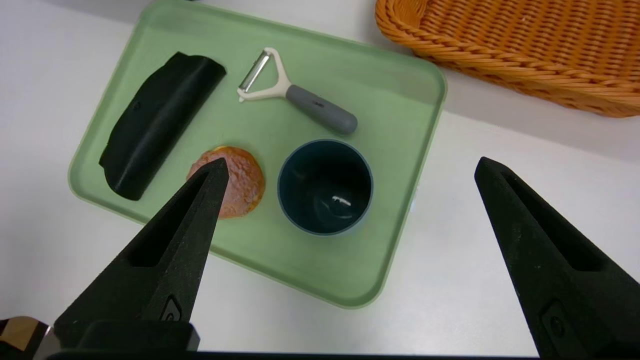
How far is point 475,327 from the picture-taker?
0.30 metres

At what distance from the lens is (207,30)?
397mm

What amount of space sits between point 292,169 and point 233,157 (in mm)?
79

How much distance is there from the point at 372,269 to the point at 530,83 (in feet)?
0.76

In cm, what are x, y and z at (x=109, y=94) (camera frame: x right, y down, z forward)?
(-26.0, -10.7, 39.1)

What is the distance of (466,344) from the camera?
0.30m

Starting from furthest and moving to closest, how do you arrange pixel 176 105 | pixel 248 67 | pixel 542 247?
pixel 248 67
pixel 176 105
pixel 542 247

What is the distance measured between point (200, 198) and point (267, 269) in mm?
254

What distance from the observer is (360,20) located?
373mm

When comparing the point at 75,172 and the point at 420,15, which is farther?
the point at 75,172

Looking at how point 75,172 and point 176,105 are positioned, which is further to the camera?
point 75,172

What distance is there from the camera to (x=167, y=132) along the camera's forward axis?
348mm

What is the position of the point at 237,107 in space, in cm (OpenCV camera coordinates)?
(-9.7, -8.6, 37.2)

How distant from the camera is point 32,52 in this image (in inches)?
17.06

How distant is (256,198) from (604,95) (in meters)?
0.30

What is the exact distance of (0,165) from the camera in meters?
0.41

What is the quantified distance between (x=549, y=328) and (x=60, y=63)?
0.56 m

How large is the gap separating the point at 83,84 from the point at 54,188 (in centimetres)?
13.6

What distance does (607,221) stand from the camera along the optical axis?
29.9 cm

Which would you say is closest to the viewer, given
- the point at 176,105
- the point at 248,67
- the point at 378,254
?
the point at 378,254

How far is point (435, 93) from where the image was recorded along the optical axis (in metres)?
0.34

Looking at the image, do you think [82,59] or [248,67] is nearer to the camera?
[248,67]

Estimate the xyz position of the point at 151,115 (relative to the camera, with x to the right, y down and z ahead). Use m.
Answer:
(-0.182, -0.072, 0.344)
